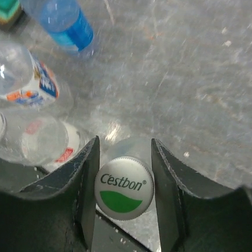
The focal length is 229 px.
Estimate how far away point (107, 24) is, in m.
0.437
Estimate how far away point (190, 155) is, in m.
0.358
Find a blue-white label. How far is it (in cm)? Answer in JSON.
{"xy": [45, 83], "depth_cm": 31.0}
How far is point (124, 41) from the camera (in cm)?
42.2
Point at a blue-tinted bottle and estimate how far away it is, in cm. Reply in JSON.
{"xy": [62, 21], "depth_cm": 30.9}
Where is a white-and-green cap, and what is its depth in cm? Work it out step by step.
Pixel: (124, 189)
Edge pixels: (124, 156), (124, 220)
Size in pixels = 220 - 156 = 64 px
Physical size ≈ 3.1 cm
Depth = focal length × physical size / size in pixels = 229 × 3.1 / 64 = 11.1 cm
